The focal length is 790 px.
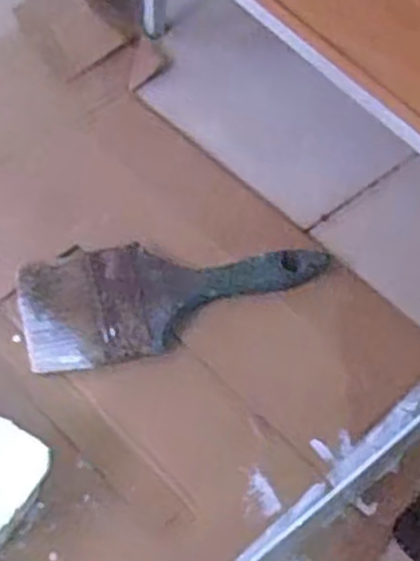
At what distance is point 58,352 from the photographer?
58.3cm

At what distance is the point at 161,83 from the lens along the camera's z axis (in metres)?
0.757

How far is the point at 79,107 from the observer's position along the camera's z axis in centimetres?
72.8

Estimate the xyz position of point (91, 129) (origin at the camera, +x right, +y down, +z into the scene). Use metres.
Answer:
(-0.108, -0.136, 0.723)

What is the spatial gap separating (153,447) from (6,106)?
0.350 m

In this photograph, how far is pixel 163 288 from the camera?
0.606m

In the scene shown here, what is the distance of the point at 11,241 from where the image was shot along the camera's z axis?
0.657m

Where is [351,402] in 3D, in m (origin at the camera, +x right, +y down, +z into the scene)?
(0.106, 0.092, 0.586)

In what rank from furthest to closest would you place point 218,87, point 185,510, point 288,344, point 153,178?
point 218,87 → point 153,178 → point 288,344 → point 185,510

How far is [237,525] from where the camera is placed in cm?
53.4

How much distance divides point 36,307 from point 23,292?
1.8 centimetres

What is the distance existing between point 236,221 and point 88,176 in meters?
0.138

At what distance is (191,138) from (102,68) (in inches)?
4.28

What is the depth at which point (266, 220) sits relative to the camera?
0.669m

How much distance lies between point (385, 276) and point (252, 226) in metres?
0.118

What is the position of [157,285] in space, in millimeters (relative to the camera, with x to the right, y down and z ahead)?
(-41, 5, 609)

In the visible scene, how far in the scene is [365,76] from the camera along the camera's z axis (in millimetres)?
573

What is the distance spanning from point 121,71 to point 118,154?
0.091 meters

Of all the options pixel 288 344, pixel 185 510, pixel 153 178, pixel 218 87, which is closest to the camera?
pixel 185 510

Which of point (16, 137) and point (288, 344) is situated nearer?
point (288, 344)

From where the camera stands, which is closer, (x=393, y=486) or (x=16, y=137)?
(x=393, y=486)

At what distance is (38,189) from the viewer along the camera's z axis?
0.688m
